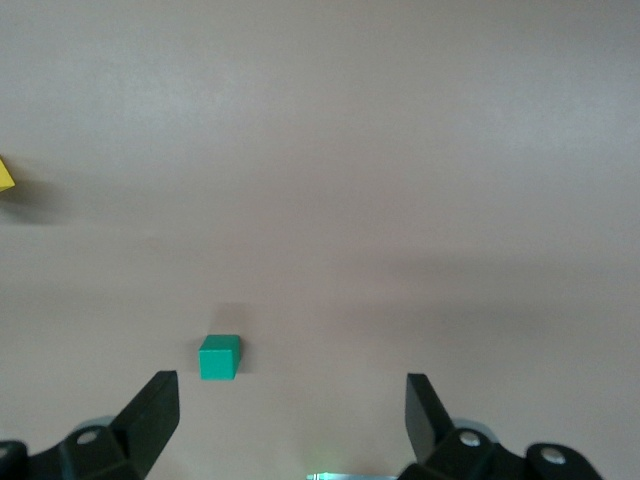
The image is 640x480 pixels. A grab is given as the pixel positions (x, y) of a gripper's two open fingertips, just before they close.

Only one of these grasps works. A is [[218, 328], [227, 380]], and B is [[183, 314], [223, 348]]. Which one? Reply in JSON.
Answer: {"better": "A", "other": "finger_hits_object"}

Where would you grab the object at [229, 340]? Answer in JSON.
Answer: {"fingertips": [[194, 346], [247, 364]]}

